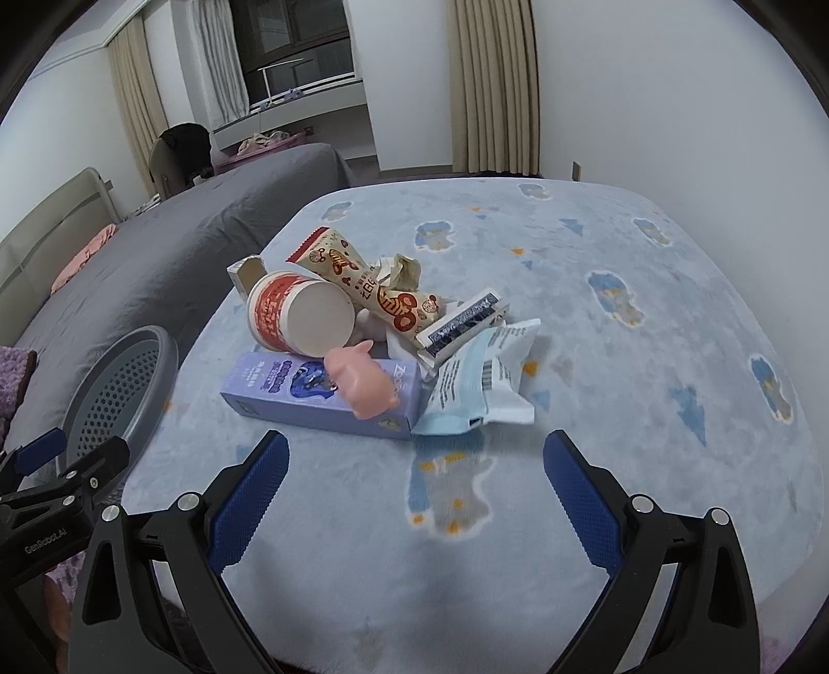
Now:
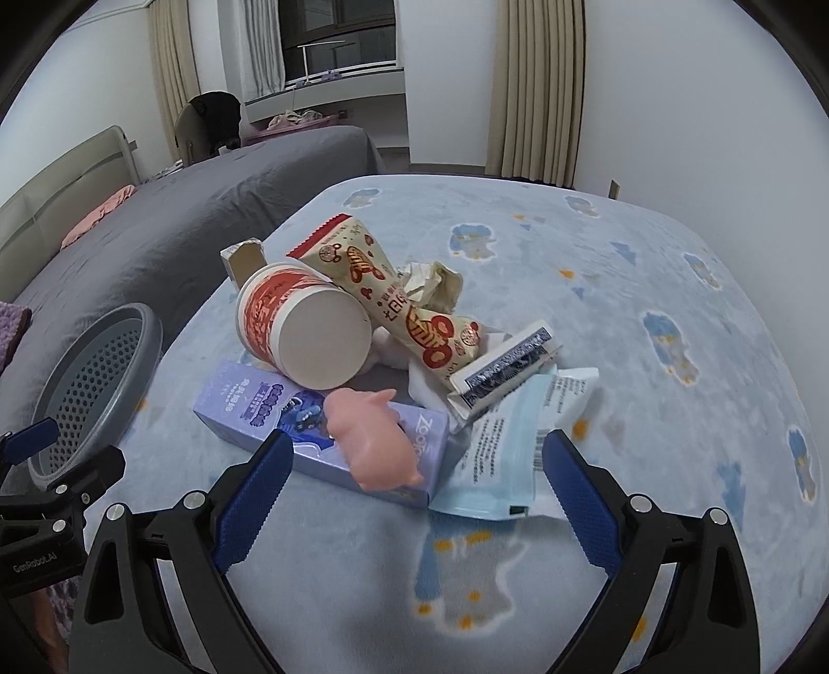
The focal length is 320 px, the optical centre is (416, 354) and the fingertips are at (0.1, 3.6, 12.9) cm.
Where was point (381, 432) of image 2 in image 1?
[365, 368]
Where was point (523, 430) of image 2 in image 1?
[474, 363]
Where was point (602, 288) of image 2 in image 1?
[549, 258]
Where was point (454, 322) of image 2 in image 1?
[417, 297]
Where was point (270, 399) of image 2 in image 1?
[282, 372]
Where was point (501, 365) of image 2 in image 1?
[456, 323]
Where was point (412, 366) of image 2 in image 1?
[388, 334]
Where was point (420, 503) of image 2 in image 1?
[404, 431]
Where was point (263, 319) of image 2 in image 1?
[272, 310]
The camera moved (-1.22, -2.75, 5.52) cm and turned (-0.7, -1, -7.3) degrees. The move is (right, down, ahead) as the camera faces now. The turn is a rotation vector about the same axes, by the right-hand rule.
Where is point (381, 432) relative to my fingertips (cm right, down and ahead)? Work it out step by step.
Match in image 1: (365, 368)
Lens distortion: small
Corrected for the turn = (365, 368) rotated by (0.7, 1, 7.3) degrees = (370, 358)
Shift in y = 358 - 432 = -74 px
Pixels from centre = 358 - 354 = 4 px
Depth = (focal length · move down - pixels from centre · move ahead) / shift = (320 · (-2.75) - 4 · 5.52) / (-74) = (-880 - 22.08) / (-74) = -902.08 / (-74) = 12.2 cm
Right of the camera = (x - centre x) · depth / focal length = (381 - 416) · 12.2 / 320 = -1.3 cm
Down from the camera = (y - centre y) · depth / focal length = (432 - 354) · 12.2 / 320 = 3.0 cm
From the fingertips = (right, down, depth) - fingertips = (-1.3, 3.0, 12.2) - (0.1, 3.6, 12.9) = (-1.4, -0.6, -0.7) cm
Between the fingers? yes
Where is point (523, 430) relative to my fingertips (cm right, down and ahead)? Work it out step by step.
Match in image 1: (474, 363)
Lens distortion: small
Corrected for the turn = (474, 363) rotated by (0.7, 1, 7.3) degrees = (478, 367)
Shift in y = 367 - 430 = -63 px
Pixels from centre = 367 - 354 = 13 px
Depth = (focal length · move down - pixels from centre · move ahead) / shift = (320 · (-2.75) - 13 · 5.52) / (-63) = (-880 - 71.76) / (-63) = -951.76 / (-63) = 15.1 cm
Right of the camera ≈ 5.4 cm
Down from the camera ≈ 3.8 cm
From the fingertips = (right, down, depth) - fingertips = (5.4, 3.8, 15.1) - (0.1, 3.6, 12.9) = (5.3, 0.2, 2.2) cm
Between the fingers? no
